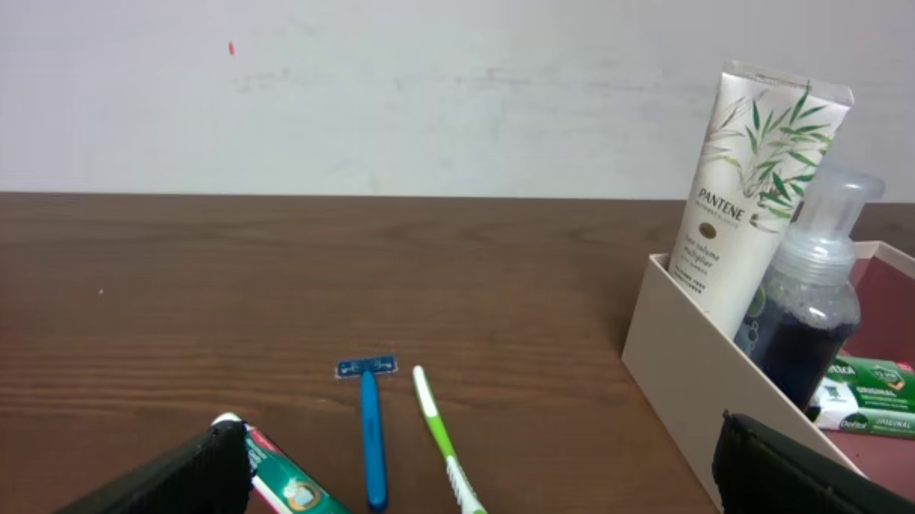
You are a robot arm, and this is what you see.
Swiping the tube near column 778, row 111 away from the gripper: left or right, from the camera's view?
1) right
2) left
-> 1
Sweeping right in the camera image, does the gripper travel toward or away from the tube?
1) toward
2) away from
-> 1
